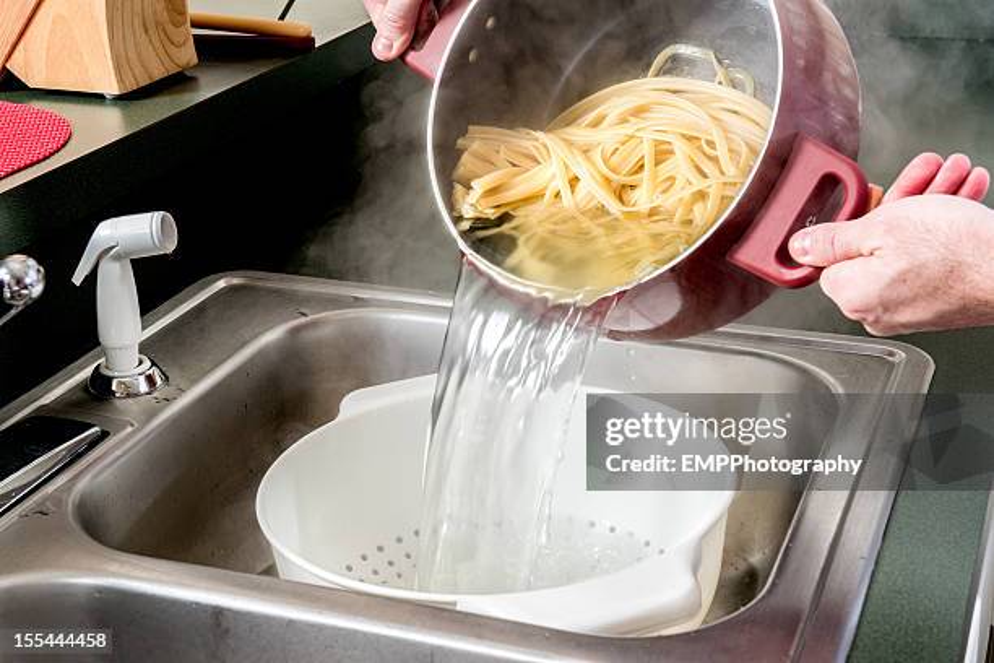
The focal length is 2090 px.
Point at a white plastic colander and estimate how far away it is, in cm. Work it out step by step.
Location: (592, 532)
Endpoints: (263, 480), (715, 574)
Apparent size = √((715 - 263)² + (574 - 480)²) = 462 px
True size ≈ 25.0 cm
Depth = focal length × true size / apparent size = 2090 × 25.0 / 462 = 113.1 cm
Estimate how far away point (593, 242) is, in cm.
101.5
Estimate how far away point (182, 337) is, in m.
1.208
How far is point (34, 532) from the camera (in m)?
0.992
